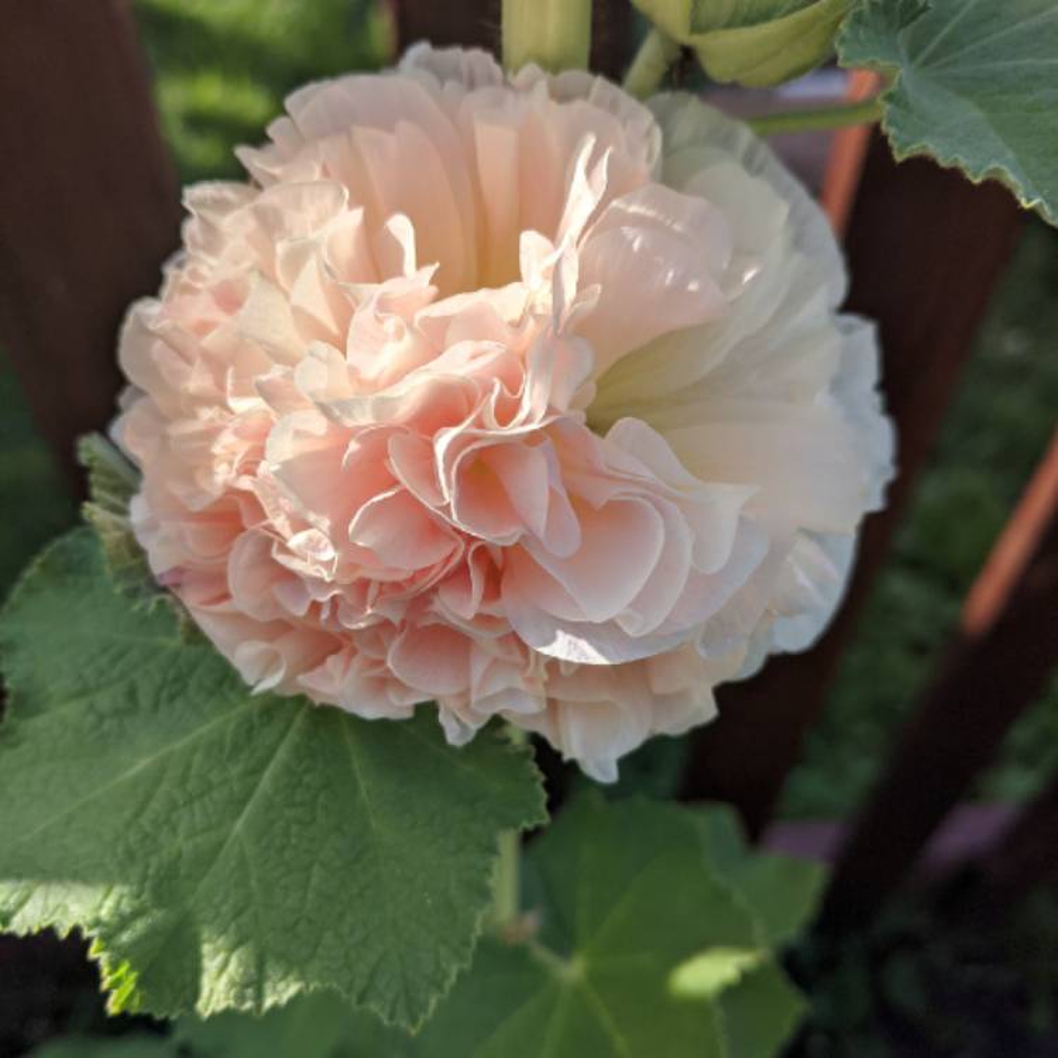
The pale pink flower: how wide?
0.094 metres
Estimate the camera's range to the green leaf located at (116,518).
0.232 metres
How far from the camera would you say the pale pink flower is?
0.204 metres
